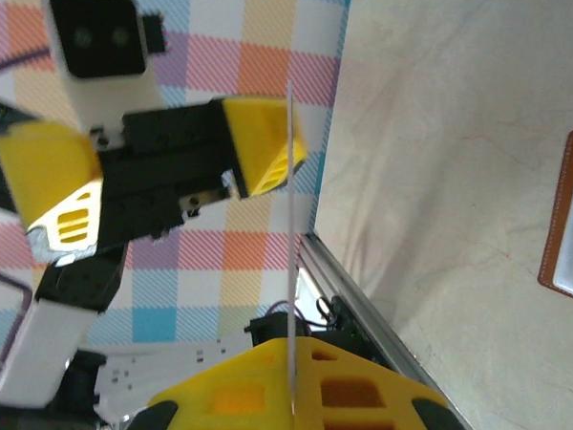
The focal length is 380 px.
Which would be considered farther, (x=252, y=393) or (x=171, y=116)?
(x=171, y=116)

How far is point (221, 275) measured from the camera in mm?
788

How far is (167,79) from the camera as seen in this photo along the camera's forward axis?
64.1 cm

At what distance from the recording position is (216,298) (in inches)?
31.60

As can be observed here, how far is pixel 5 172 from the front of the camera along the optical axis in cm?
13.1

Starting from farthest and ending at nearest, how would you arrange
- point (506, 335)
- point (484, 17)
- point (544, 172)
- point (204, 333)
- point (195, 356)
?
point (204, 333), point (195, 356), point (484, 17), point (506, 335), point (544, 172)

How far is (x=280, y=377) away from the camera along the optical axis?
0.070m

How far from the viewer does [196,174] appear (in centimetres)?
22.5

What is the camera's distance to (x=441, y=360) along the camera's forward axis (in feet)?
1.167

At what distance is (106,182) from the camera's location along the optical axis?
0.198m

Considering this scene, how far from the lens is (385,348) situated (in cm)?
44.3

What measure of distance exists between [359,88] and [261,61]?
0.679 feet

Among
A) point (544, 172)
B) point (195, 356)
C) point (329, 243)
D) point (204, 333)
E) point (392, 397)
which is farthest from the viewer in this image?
point (204, 333)

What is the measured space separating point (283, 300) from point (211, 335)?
177mm

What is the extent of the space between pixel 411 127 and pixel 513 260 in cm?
19.6

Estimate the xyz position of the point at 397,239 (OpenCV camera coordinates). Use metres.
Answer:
(0.130, 0.029, 0.440)

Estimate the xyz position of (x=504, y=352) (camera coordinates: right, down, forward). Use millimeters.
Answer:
(169, 106, 287)

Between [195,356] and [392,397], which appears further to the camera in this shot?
[195,356]

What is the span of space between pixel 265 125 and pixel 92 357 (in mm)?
376

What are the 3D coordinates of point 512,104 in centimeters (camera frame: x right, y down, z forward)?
(17.6, -8.6, 29.1)

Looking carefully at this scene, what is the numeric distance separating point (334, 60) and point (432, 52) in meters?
0.331

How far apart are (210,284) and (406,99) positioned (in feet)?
1.774

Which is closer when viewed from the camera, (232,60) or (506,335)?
(506,335)
